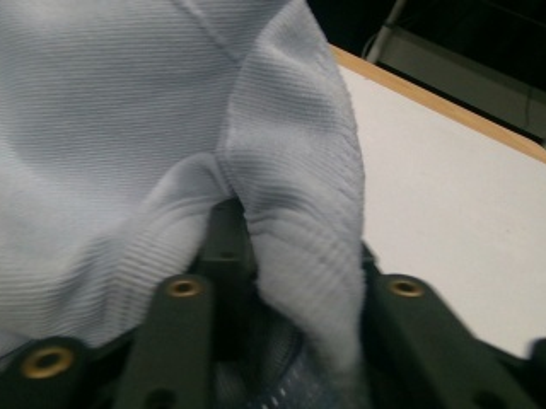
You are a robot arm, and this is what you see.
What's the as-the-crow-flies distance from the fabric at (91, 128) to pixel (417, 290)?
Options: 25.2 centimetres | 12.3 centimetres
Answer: 12.3 centimetres
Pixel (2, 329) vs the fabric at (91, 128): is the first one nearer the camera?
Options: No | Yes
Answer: Yes
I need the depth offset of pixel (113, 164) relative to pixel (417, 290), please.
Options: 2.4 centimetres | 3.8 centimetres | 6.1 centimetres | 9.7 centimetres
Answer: 6.1 centimetres
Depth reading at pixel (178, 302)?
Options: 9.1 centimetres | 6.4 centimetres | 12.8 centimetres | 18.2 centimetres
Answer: 6.4 centimetres
